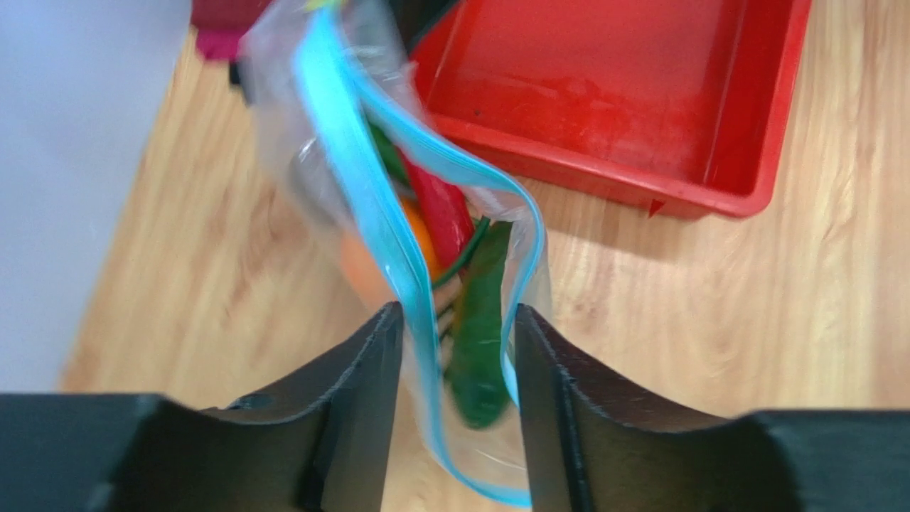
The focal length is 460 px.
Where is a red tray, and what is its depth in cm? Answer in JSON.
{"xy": [617, 97], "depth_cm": 41.6}
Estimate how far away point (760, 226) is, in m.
0.39
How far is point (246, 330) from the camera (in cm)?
39.6
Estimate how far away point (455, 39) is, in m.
0.44
